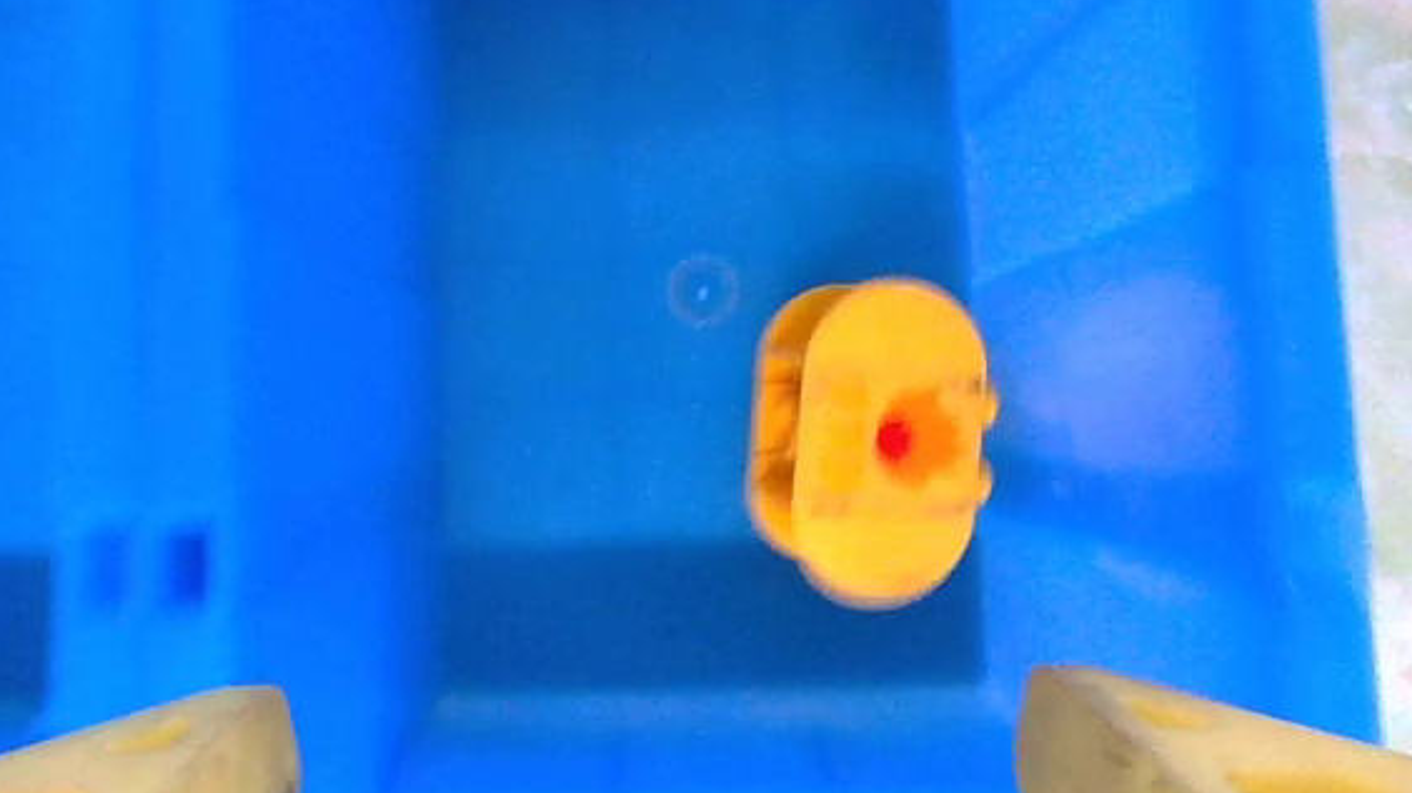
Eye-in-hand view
What distance is the blue tray at (349, 138) from the camera at, in meters? -> 0.173 m
What does the orange lego at (872, 391) measure across, in meters? -> 0.045 m
I need the length of the orange lego at (872, 391). Measure in meters. -> 0.065 m
